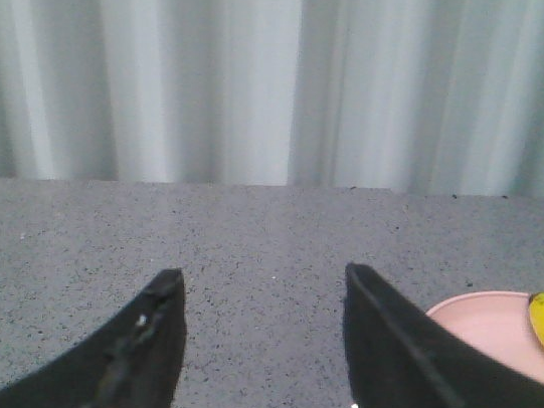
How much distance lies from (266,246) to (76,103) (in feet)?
0.995

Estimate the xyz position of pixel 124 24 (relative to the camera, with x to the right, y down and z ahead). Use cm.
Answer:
(-17.1, -20.7, 56.5)

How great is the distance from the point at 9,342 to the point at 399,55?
48.2 cm

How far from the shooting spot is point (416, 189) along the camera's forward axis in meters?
0.651

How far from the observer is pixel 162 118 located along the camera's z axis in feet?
1.955

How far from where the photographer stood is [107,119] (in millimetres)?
628

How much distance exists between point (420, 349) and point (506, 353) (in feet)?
1.156

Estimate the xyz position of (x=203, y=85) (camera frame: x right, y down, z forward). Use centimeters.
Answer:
(-8.4, -14.5, 60.4)

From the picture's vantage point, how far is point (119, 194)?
609mm

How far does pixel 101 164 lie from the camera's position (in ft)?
2.138

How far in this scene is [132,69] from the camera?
0.587 m

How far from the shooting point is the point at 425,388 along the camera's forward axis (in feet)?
0.241

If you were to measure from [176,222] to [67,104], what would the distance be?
208 millimetres

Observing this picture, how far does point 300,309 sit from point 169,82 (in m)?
0.314

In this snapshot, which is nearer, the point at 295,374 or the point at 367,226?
the point at 295,374

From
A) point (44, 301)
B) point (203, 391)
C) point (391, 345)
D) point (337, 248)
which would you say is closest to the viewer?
point (391, 345)

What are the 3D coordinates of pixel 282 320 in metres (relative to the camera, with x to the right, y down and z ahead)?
(0.008, 0.095, 0.412)

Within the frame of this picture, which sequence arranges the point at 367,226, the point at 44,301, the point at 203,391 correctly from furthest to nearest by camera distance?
the point at 367,226 > the point at 44,301 > the point at 203,391

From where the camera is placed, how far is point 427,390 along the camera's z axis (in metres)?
0.073

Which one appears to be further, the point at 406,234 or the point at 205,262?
the point at 406,234

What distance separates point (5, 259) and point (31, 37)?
0.259 meters

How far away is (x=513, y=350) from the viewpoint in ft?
1.264

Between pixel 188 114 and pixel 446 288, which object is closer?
pixel 446 288
